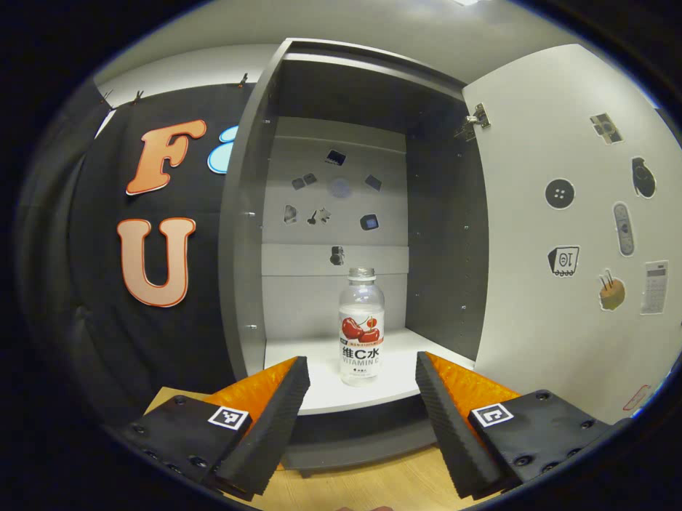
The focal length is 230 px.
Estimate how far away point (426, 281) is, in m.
0.502
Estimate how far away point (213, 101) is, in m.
0.576
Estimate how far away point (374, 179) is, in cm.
56.3
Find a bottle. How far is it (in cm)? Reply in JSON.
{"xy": [362, 296], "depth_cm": 30.1}
